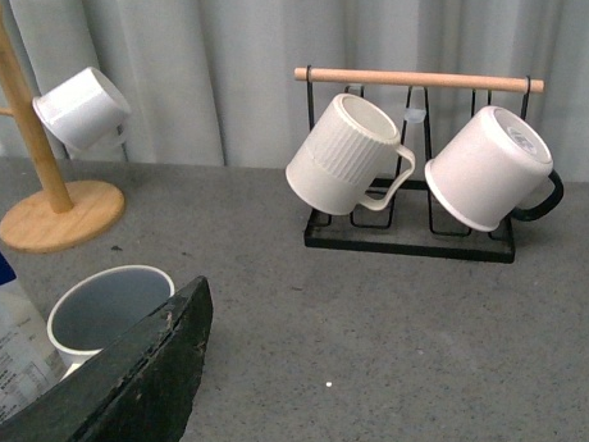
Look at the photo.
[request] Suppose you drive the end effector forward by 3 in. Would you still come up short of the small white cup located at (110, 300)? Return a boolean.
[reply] True
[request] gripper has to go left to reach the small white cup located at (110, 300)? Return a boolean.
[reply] True
